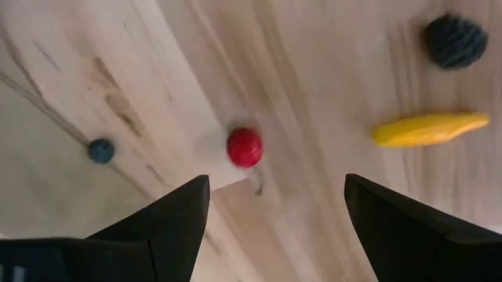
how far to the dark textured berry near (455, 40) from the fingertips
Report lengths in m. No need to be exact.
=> About 0.11m.
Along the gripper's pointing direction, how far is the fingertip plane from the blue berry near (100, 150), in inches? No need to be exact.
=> It's 2in.
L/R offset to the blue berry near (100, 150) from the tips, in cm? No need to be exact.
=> For the blue berry near (100, 150): 11cm left.
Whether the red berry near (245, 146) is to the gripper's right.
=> no
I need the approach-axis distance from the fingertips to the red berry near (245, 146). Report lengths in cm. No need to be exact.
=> 4cm along the approach axis.
